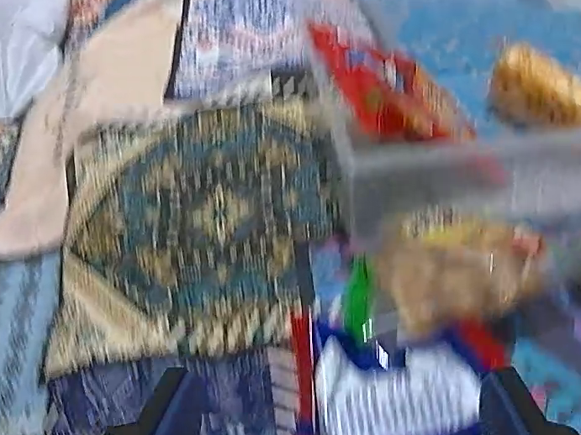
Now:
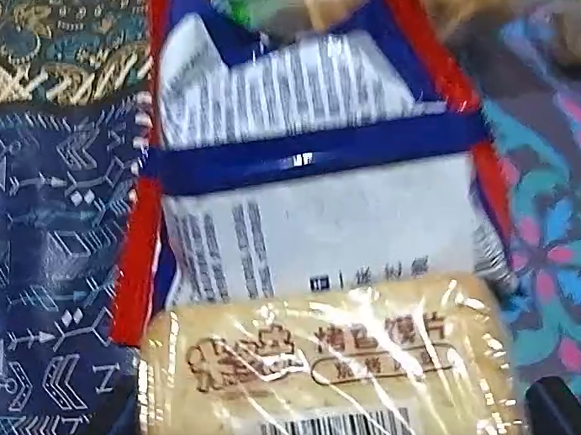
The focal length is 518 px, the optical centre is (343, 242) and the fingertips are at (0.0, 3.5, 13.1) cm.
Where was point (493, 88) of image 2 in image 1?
[530, 329]
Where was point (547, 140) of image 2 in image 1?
[568, 364]
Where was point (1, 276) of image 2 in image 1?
out of view
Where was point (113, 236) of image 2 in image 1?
out of view
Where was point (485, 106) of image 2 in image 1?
[523, 345]
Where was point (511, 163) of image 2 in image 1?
[541, 390]
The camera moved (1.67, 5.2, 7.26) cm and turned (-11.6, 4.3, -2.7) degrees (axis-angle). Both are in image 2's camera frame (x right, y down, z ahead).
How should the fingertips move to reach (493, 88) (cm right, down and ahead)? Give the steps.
Match in image 1: (530, 329)
Lens distortion: too large to triangulate
Depth ≈ 17.5 cm
Right of the camera ≈ 5.4 cm
Down from the camera ≈ -5.5 cm
From the fingertips = (right, down, depth) - fingertips = (5.4, -5.5, 17.5) - (0.0, 3.5, 13.1) = (5.4, -9.0, 4.4) cm
Between the fingers? no
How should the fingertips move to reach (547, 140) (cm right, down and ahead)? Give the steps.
Match in image 1: (568, 364)
Lens distortion: too large to triangulate
Depth ≈ 16.8 cm
Right of the camera ≈ 7.1 cm
Down from the camera ≈ -3.5 cm
From the fingertips = (right, down, depth) - fingertips = (7.1, -3.5, 16.8) - (0.0, 3.5, 13.1) = (7.1, -7.0, 3.7) cm
Between the fingers? no
